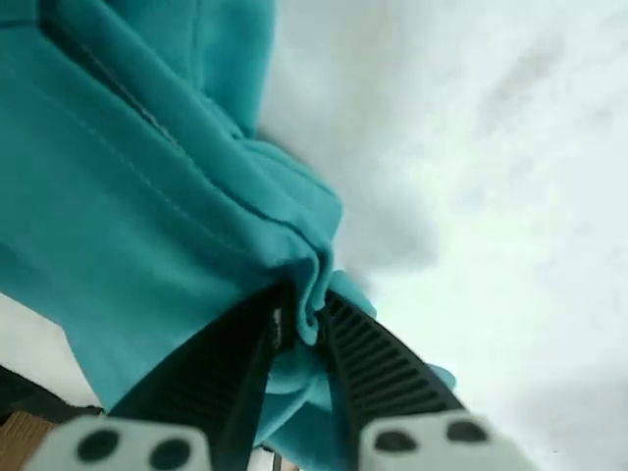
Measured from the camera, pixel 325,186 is 11.8 centimeters away.
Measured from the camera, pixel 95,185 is 12.8 centimeters away.
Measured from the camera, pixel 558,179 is 10.7 centimeters away.
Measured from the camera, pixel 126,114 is 11.3 centimeters away.
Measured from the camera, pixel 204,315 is 14.1 centimeters away.
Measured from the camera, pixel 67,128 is 11.8 centimeters away.
